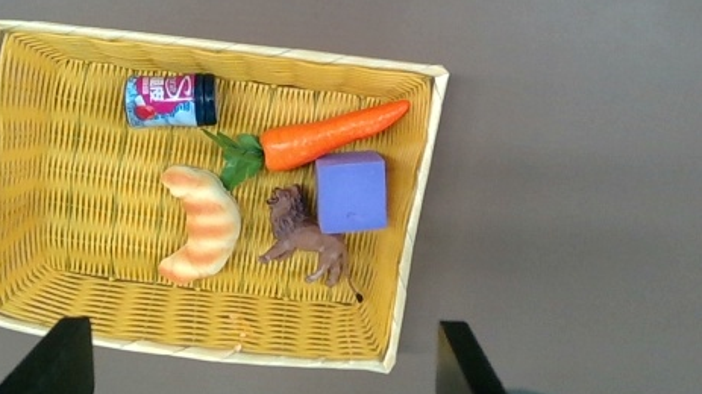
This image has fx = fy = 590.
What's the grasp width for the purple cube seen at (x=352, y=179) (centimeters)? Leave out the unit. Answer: 6.1
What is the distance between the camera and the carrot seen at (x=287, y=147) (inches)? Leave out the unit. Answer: 21.1
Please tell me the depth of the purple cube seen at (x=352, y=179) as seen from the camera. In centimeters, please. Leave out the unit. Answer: 52.1
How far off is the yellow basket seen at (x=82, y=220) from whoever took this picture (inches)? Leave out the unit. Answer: 22.8
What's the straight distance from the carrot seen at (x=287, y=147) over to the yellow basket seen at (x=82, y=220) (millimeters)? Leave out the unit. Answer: 222
